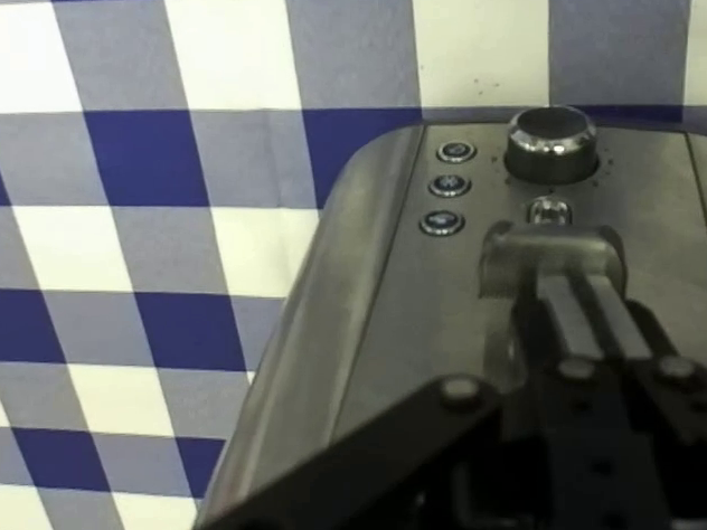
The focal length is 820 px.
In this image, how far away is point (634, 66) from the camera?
0.25 m

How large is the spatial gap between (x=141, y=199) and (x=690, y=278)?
0.22m

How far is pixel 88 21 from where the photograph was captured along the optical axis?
0.30 m

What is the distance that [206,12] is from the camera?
0.927ft

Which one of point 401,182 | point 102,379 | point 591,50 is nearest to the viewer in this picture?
point 401,182

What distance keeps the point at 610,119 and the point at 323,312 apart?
125 millimetres

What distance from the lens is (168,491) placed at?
0.42 m

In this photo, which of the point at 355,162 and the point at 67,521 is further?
the point at 67,521

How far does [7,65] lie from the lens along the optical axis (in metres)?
0.31

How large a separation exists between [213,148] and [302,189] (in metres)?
0.04

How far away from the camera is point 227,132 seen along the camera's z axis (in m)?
0.30

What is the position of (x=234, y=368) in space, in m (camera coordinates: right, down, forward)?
(-0.051, 0.045, 0.365)

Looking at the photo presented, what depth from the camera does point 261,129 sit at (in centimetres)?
30.0

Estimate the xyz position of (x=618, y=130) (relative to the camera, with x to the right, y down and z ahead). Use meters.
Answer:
(0.078, -0.040, 0.236)

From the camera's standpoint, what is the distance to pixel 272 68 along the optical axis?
0.29m

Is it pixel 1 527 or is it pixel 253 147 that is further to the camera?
pixel 1 527

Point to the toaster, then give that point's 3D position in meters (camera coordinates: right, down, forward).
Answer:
(422,329), at (0.015, 0.014, 0.182)

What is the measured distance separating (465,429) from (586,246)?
7.5 cm
